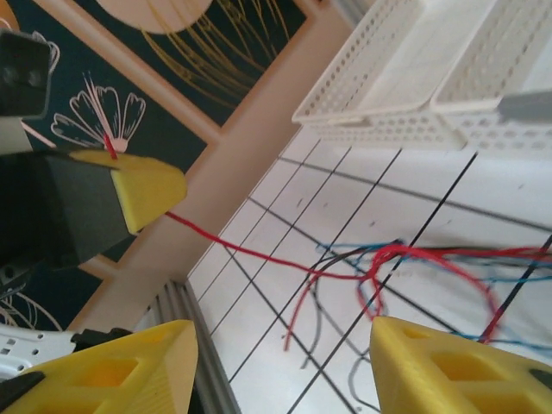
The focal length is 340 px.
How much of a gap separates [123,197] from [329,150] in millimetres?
425

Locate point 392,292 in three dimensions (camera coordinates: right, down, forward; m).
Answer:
(0.107, 0.076, 0.313)

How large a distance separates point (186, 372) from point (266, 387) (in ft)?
1.009

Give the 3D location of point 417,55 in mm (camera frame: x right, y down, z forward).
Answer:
(217, -237, 517)

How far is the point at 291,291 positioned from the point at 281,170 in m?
0.285

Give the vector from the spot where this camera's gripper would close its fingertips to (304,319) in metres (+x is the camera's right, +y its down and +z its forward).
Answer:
(0.029, 0.086, 0.282)

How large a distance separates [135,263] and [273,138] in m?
0.396

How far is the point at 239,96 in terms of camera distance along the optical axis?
2.336ft

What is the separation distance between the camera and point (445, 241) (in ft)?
0.993

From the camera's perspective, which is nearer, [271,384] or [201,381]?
[271,384]

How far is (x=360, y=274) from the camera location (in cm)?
35.3

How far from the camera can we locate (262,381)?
36.7cm

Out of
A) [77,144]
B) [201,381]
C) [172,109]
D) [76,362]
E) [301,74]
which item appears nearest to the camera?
[76,362]

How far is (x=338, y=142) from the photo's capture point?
51.4cm

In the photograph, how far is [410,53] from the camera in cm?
53.8

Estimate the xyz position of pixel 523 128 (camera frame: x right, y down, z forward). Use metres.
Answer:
(0.186, -0.062, 0.252)

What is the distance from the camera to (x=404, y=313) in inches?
11.51

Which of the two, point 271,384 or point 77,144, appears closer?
point 271,384

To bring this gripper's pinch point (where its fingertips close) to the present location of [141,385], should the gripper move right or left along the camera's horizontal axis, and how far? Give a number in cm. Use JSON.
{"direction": "left", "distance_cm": 2.6}

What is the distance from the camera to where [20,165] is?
0.171 m

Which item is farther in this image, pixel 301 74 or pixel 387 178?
pixel 301 74

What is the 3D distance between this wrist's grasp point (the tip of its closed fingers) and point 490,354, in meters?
0.049

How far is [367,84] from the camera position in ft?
1.855

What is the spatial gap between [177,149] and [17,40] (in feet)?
1.721

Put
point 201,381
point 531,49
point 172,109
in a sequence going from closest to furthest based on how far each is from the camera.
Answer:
point 531,49
point 201,381
point 172,109

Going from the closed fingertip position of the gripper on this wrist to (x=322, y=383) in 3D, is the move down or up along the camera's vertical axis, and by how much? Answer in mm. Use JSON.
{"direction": "down", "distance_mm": 124}

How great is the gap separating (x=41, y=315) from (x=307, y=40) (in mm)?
781
